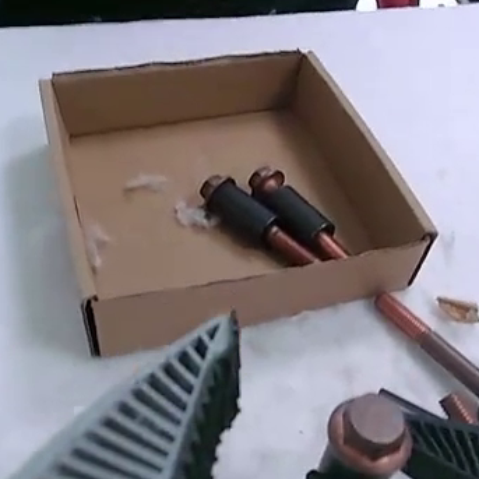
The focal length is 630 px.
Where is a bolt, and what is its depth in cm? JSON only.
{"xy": [373, 418], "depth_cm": 15.4}
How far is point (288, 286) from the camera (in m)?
0.285
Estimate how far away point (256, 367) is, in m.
0.280
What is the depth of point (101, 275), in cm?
30.5
